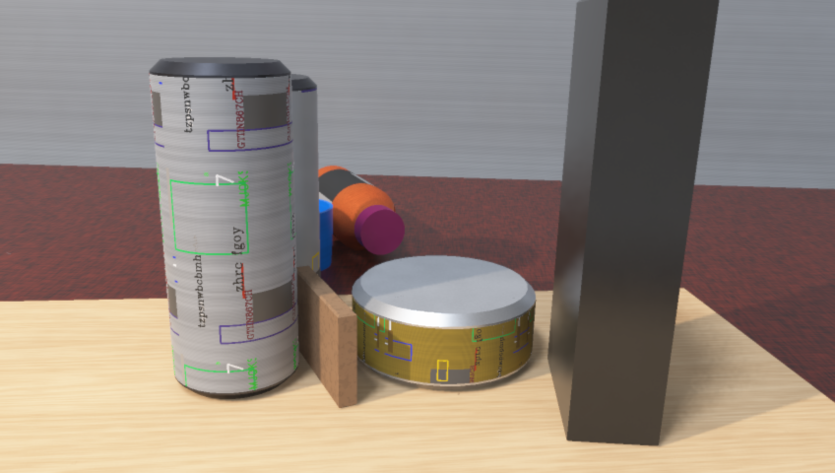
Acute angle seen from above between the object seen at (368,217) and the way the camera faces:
24 deg
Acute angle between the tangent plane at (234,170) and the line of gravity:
0 deg
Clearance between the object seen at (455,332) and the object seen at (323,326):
1.3 cm
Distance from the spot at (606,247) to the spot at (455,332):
7.7 cm
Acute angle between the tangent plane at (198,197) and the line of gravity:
0 deg
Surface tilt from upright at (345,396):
0 deg
